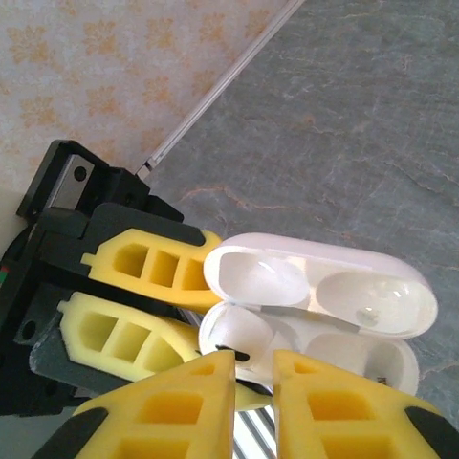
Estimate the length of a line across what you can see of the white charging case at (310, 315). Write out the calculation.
True size ≈ 5.6 cm
Edge pixels: (221, 302), (420, 333)
Apparent size = √((420 − 221)² + (333 − 302)²) = 201 px
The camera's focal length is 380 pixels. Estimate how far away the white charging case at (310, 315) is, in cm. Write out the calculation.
Distance = focal length × true size / apparent size = 380 × 5.6 / 201 = 10.6 cm
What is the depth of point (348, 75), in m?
0.511
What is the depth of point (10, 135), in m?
0.555
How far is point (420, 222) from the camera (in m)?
0.405
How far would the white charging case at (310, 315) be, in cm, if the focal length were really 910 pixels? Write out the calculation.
Distance = focal length × true size / apparent size = 910 × 5.6 / 201 = 25.4 cm
